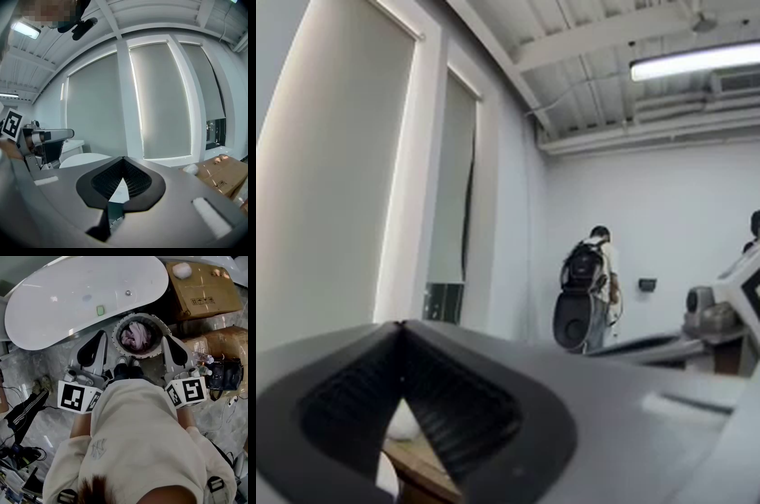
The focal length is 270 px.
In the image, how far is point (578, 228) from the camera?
318.6 centimetres

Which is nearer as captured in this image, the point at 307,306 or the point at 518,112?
the point at 307,306

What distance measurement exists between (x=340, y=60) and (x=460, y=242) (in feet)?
4.701

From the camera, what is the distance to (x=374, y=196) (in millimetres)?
1172

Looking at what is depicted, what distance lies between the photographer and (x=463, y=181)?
1963 millimetres

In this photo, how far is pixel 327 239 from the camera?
0.952 m

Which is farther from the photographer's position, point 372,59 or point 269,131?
point 372,59

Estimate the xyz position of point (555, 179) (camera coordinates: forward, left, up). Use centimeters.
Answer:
(327.2, -57.2, 82.0)

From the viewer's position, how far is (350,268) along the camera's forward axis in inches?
42.62

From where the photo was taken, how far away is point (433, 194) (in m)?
1.318

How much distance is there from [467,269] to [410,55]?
1.542 metres

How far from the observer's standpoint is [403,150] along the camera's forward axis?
1297mm

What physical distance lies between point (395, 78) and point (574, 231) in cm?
248.0

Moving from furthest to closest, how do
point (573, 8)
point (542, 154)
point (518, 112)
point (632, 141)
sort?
point (542, 154), point (632, 141), point (518, 112), point (573, 8)

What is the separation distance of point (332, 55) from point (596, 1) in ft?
5.735

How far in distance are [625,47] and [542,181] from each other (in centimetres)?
156.8

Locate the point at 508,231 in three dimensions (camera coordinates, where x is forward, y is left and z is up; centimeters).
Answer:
(225.7, -0.3, 15.7)

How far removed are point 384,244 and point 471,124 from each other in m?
1.317

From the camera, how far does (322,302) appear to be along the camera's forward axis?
0.956m

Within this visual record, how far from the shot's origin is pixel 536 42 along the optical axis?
181.4 centimetres

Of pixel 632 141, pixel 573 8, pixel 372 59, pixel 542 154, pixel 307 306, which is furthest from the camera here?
pixel 542 154

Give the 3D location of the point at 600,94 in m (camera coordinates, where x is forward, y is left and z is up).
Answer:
(2.569, -1.018, 1.482)

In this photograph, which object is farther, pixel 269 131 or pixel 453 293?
pixel 453 293
